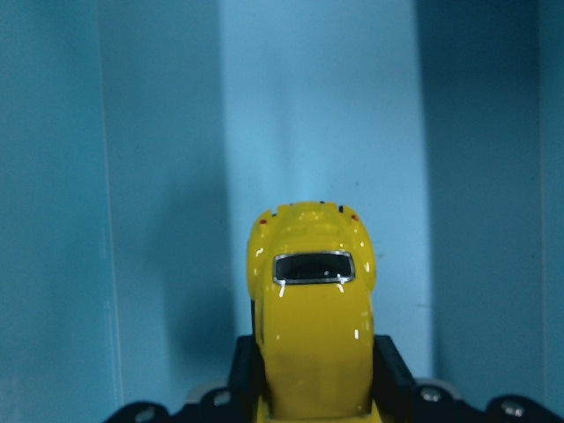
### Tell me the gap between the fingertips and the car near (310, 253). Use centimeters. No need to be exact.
The gap from the gripper tips to the car near (310, 253) is around 5 cm.

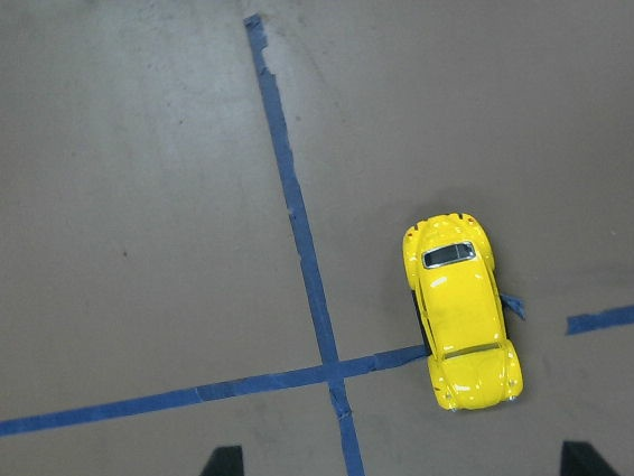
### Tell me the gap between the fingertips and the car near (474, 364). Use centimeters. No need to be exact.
The gap from the gripper tips to the car near (474, 364) is around 12 cm.

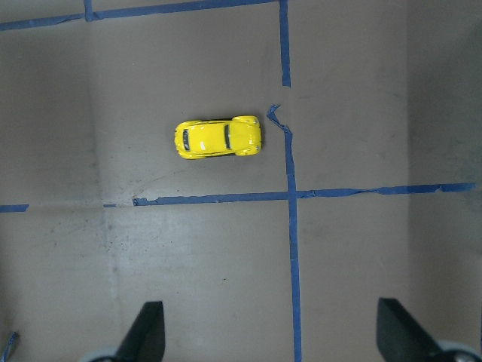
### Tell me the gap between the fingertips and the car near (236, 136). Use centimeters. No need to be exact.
The gap from the gripper tips to the car near (236, 136) is around 28 cm.

